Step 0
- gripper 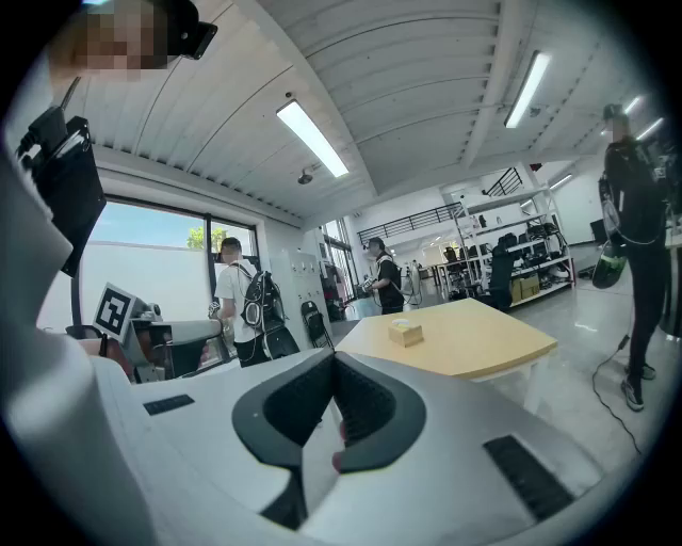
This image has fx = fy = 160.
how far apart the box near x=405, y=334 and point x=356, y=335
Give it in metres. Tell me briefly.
~0.44 m
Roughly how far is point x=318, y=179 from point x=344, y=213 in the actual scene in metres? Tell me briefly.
Somewhere around 1.09 m.
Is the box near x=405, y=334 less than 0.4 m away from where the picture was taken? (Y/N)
N
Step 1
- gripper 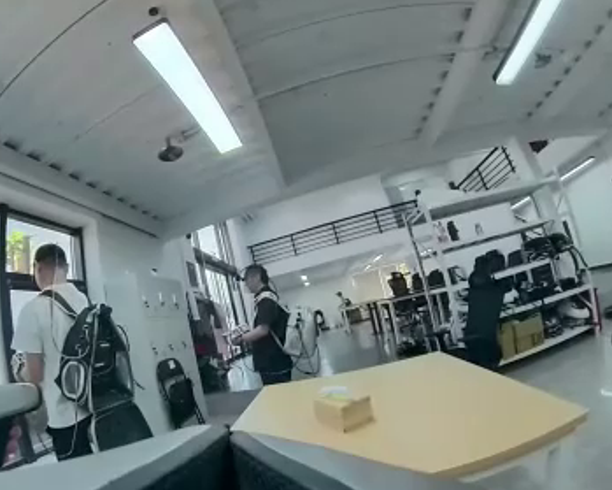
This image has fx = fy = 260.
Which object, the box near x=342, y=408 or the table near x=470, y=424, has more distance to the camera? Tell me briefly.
Probably the box.
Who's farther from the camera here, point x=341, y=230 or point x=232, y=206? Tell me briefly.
Probably point x=341, y=230.
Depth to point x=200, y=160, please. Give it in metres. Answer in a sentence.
Point x=200, y=160 sits about 2.59 m away.
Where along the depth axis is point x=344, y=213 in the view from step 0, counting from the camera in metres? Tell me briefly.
Somewhere near 3.36 m.
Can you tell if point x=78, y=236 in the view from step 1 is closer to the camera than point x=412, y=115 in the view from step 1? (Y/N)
Y
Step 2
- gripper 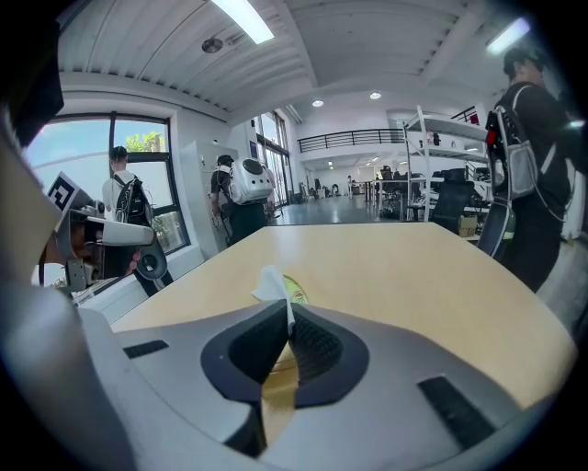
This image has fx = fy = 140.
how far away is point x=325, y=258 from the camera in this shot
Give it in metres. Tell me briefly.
Depth: 0.42 m.
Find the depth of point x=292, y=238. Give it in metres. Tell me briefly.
Depth: 0.63 m.
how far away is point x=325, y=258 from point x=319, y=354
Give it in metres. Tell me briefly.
About 0.36 m, straight-line.
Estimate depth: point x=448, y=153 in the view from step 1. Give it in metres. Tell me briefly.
Looks like 3.44 m.
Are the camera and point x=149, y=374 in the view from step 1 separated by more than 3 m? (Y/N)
N
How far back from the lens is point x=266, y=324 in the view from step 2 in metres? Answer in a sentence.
That's 0.08 m.
